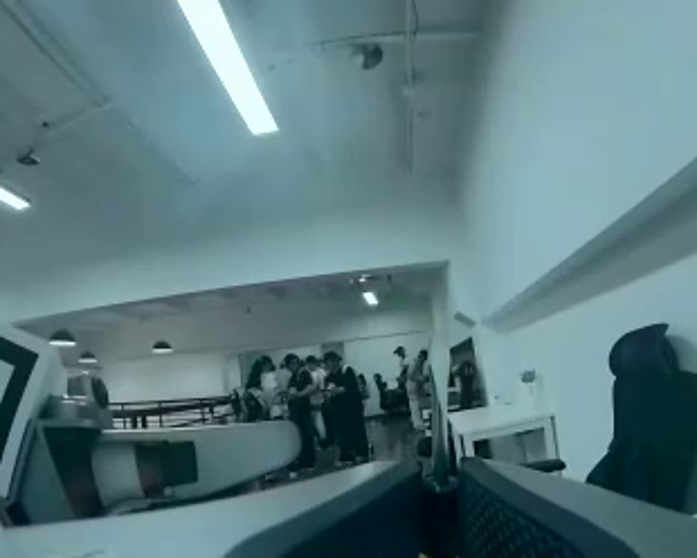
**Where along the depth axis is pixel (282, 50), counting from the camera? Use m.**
2.07

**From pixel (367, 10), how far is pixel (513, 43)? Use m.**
0.92

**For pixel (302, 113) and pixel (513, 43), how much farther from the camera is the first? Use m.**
1.42

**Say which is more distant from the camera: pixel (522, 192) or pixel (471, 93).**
pixel (471, 93)

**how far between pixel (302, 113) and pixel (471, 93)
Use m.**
1.34

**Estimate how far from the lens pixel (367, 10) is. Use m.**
1.76

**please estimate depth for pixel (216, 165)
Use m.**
3.42

